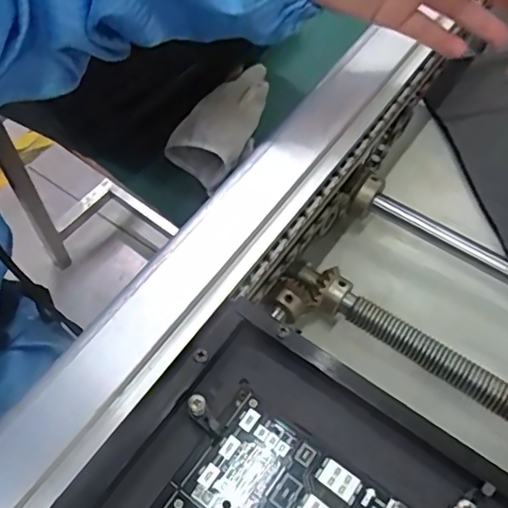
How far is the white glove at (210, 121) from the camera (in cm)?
53.1
